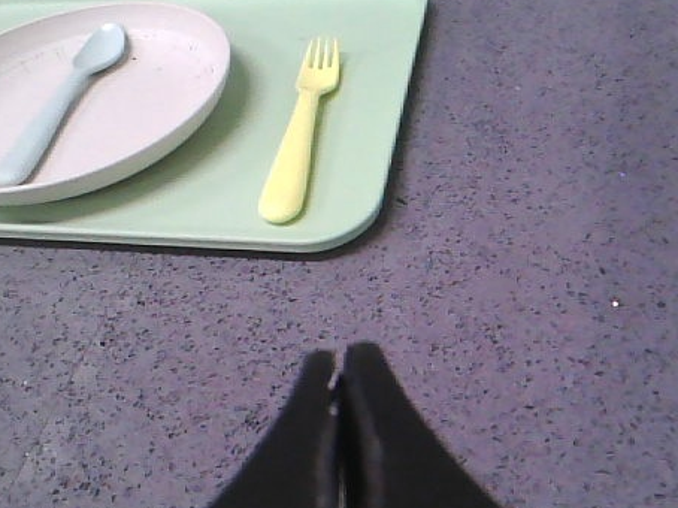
Q: From the camera, how far is the surface at (512, 0)?
A: 48.9 cm.
Q: Find the depth of the surface at (439, 106).
A: 41.4 cm.
Q: What depth would a depth sensor at the camera report for the surface at (145, 356)?
A: 31.7 cm.
Q: Please give distance of the surface at (145, 356) from the surface at (439, 106).
A: 21.2 cm.
Q: Compare the depth of the surface at (139, 162) and the surface at (151, 387). Which is farther?
A: The surface at (139, 162).
